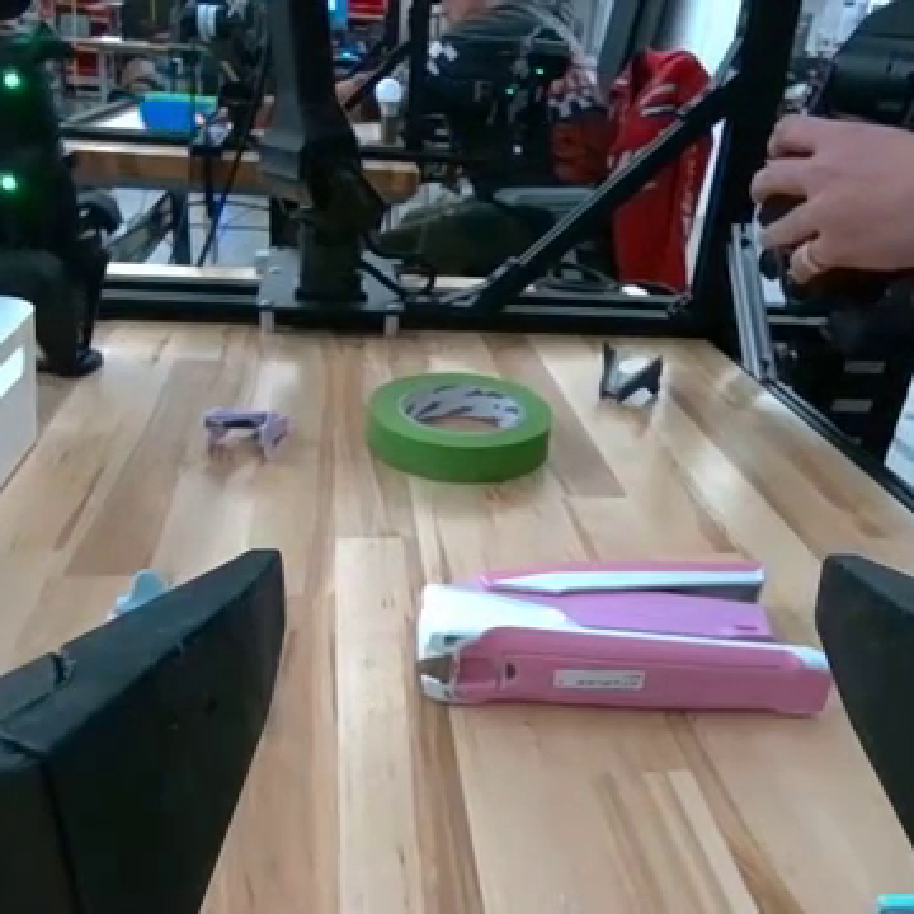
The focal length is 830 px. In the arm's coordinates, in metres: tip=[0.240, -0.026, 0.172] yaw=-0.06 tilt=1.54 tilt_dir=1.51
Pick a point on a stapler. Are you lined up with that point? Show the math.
Stapler: at (623, 641)
Where the gripper would land, going straight down: below the image
Gap right in the image ≈ 0.053 m
Gap up in the image ≈ 0.188 m
Image right, in the arm's axes = (cos(yaw), sin(yaw)) = (cos(-0.06), sin(-0.06)) = (0.998, -0.060)
Image up, in the arm's axes = (-sin(yaw), cos(yaw)) = (0.060, 0.998)
Move = gap right * image right + gap up * image up = 0.053 * (0.998, -0.060) + 0.188 * (0.060, 0.998) = (0.064, 0.184) m
New position = tip + move = (0.240, -0.026) + (0.064, 0.184) = (0.304, 0.158) m
Length of the move = sqrt(0.064^2 + 0.184^2) = 0.195 m
Lined up (within 0.02 m)? 0.195 >= 0.02, so no
